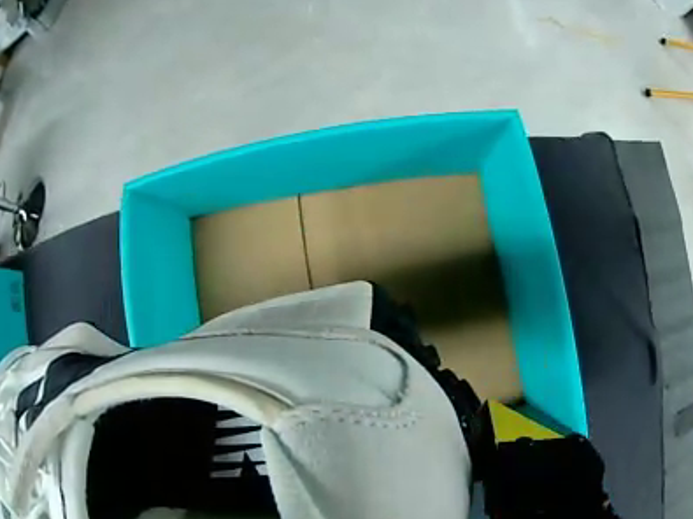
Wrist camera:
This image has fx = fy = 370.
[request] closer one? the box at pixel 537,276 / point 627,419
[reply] The box at pixel 537,276.
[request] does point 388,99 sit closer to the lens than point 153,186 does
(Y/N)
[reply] N.
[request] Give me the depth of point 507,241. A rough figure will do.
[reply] About 35 centimeters.
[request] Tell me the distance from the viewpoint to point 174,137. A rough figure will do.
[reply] About 134 centimeters.
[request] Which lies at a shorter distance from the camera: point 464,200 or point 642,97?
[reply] Point 464,200.
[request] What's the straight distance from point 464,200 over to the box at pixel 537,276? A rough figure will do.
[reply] About 14 centimeters.
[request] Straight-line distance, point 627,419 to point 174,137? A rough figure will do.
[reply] About 163 centimeters.
